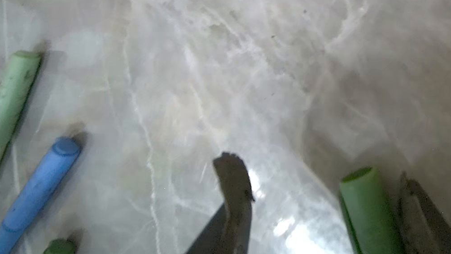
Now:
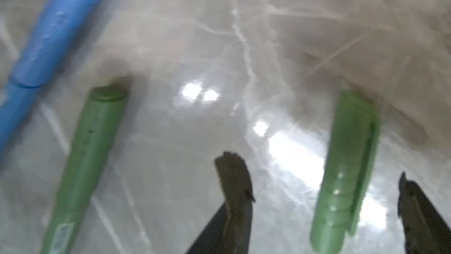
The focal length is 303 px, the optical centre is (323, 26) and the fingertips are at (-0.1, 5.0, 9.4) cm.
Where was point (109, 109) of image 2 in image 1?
out of view
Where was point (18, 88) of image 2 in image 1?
[6, 231]
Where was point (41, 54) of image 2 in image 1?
[23, 207]
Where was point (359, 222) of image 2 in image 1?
out of view
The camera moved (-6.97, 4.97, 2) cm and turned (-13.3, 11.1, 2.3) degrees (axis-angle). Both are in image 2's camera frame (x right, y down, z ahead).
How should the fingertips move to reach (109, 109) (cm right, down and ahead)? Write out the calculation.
Same point in image 1: out of view, so can't triangulate
Depth ~ 12.1 cm
Right of the camera ~ -8.6 cm
Down from the camera ~ 3.1 cm
From the fingertips = (right, down, depth) - fingertips = (-8.6, 3.1, 12.1) - (-0.1, 5.0, 9.4) = (-8.5, -1.9, 2.7) cm
Would the fingertips close on that exact spot? no
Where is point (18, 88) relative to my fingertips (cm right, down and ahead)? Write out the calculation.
Same point in image 1: (6, 231)
Lens distortion: small, but non-square pixels can throw off triangulation
Depth ~ 12.7 cm
Right of the camera ~ -12.8 cm
Down from the camera ~ 2.4 cm
From the fingertips = (right, down, depth) - fingertips = (-12.8, 2.4, 12.7) - (-0.1, 5.0, 9.4) = (-12.7, -2.6, 3.3) cm
Would the fingertips close on that exact spot? no
